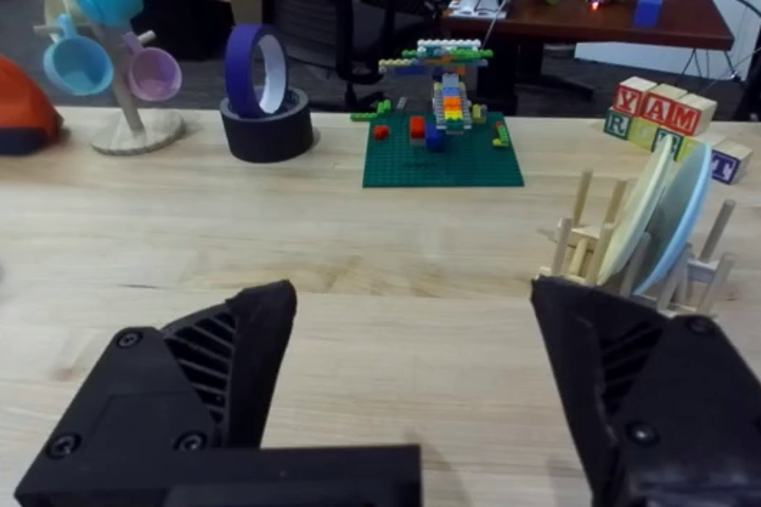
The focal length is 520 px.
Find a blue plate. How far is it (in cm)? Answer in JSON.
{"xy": [672, 221], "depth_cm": 32.6}
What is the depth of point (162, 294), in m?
0.406
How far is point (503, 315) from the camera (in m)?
0.388
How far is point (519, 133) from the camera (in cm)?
60.5
